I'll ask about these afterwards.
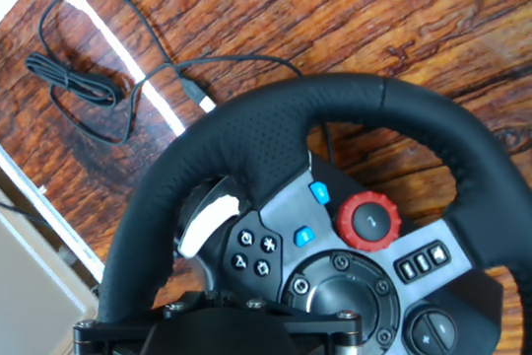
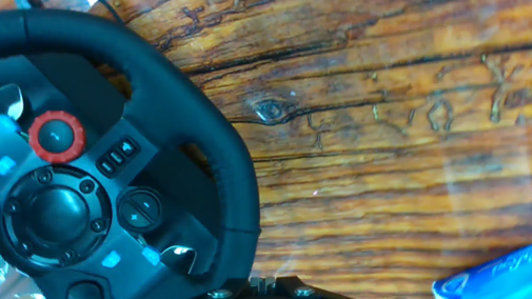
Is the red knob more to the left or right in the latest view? left
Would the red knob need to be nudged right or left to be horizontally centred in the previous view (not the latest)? left
